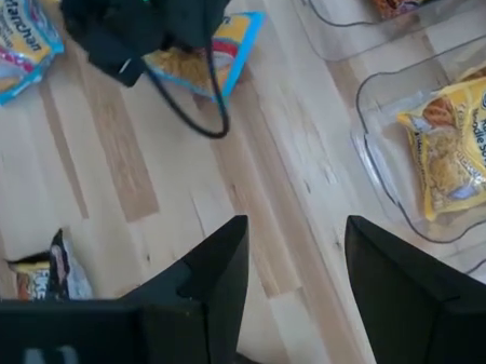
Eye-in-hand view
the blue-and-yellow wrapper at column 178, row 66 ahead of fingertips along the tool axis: 33.5 cm.
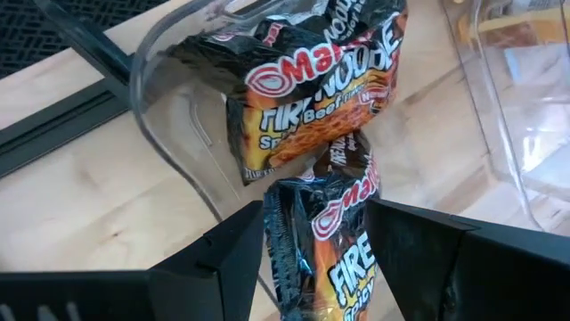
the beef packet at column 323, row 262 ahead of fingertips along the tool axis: 1.6 cm.
